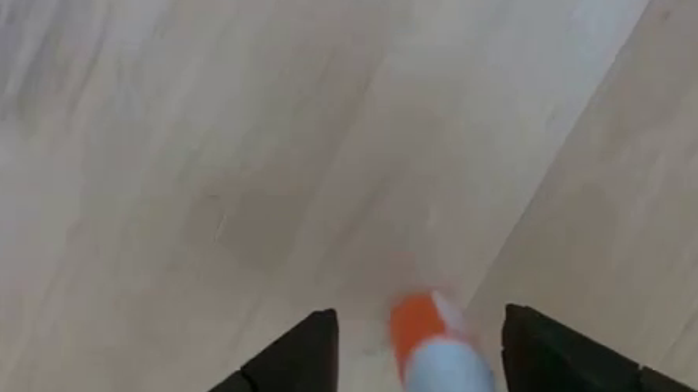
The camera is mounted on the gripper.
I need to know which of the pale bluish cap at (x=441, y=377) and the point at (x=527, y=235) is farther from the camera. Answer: It's the point at (x=527, y=235).
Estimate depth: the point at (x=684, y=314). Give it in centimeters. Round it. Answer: I'd say 13 centimeters.
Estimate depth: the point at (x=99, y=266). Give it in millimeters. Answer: I'd say 123 millimeters.
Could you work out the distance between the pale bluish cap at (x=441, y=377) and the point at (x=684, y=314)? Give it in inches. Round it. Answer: Around 3 inches, point to point.
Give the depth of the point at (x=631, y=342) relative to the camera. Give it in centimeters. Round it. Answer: 13 centimeters or so.
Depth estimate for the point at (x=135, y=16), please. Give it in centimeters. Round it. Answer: The camera is 11 centimeters from the point at (x=135, y=16).
